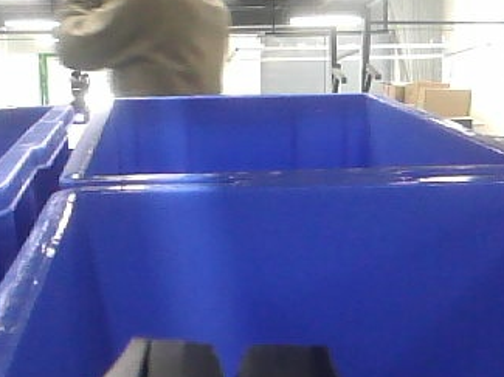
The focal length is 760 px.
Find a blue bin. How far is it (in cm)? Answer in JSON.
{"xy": [349, 131], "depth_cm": 98.9}
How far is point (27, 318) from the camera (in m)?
0.304
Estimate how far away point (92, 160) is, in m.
0.626
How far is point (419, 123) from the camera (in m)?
0.789
